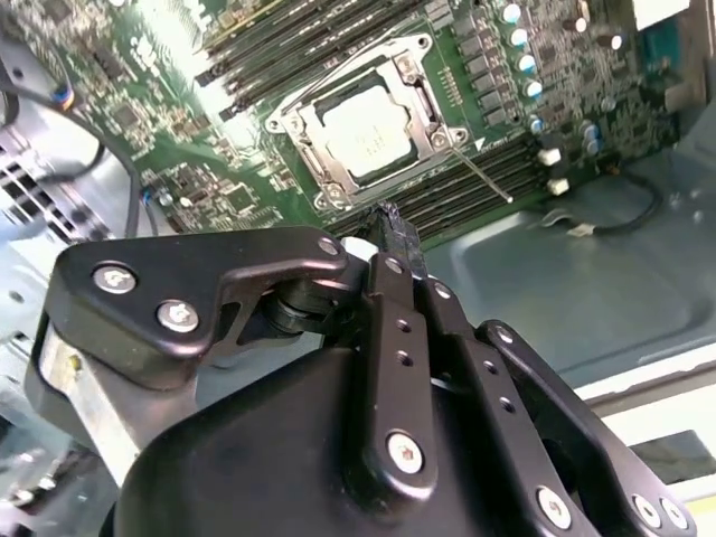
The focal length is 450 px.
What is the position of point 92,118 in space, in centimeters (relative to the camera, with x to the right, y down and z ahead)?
(-15.6, -8.6, 25.8)

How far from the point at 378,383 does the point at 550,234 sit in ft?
0.719

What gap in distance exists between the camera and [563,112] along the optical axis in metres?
0.255

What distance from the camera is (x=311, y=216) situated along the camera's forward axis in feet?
0.957

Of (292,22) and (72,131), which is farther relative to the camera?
(72,131)

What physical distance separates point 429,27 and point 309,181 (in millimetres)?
110

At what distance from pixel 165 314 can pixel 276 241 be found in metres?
0.039

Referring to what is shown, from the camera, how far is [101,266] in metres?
0.076

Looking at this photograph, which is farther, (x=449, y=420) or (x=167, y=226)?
(x=167, y=226)

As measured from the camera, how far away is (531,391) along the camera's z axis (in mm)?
105

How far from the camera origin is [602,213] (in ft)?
0.819

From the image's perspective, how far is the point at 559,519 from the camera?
0.064 m

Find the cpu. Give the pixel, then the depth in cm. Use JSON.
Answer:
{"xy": [369, 133], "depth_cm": 25.4}

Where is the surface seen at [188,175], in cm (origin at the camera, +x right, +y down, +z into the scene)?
(-10.5, -5.6, 27.7)

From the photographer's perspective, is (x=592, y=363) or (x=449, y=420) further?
(x=592, y=363)

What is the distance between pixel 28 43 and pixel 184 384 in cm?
26.0

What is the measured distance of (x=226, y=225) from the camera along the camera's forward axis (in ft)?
0.971

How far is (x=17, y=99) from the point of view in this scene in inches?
9.62
